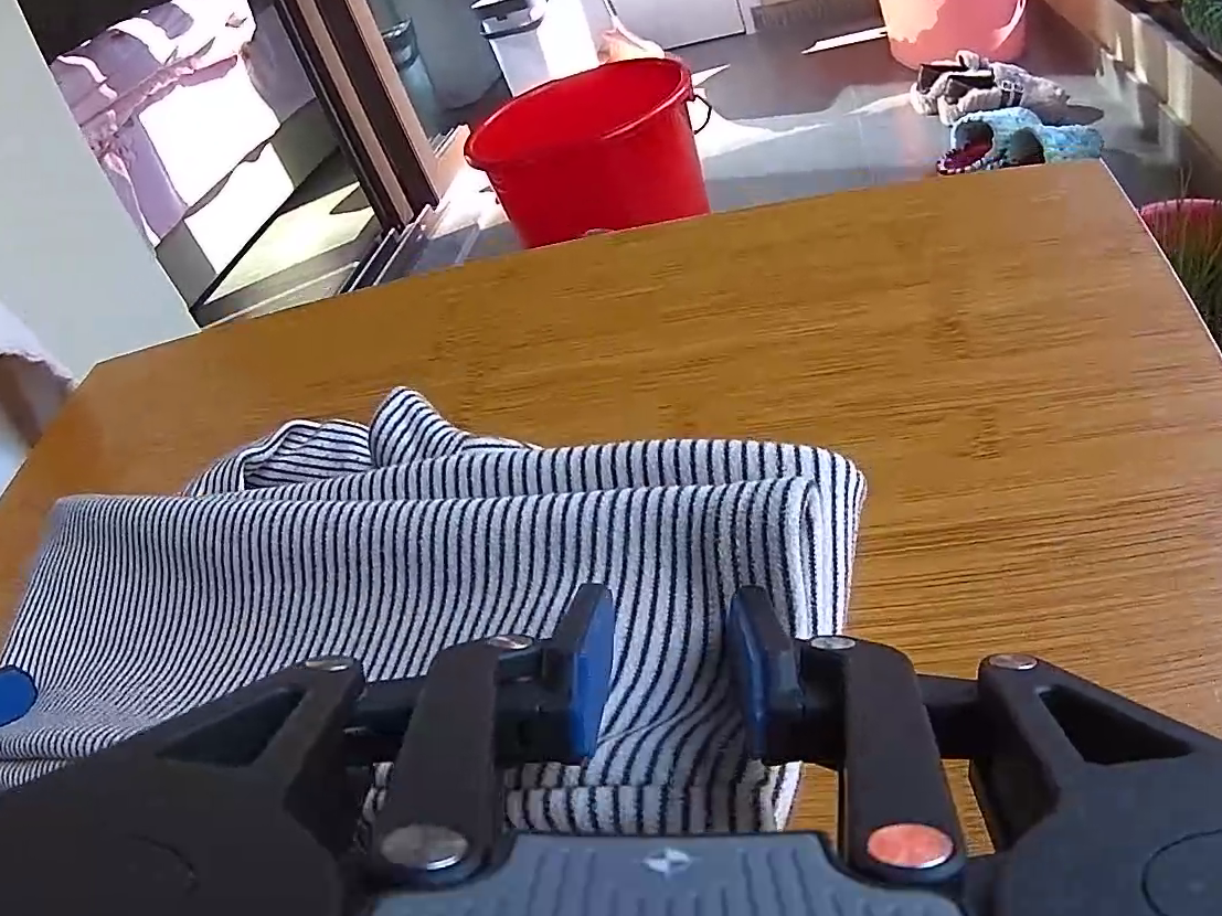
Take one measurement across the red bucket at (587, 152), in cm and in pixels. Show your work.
Real size: about 29.0 cm
Edges: (483, 172), (692, 131)
Size in the image = sqrt((692 - 483)^2 + (172 - 131)^2) = 213 px
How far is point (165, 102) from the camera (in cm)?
157.6
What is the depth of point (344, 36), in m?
1.427
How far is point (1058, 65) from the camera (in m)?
1.535
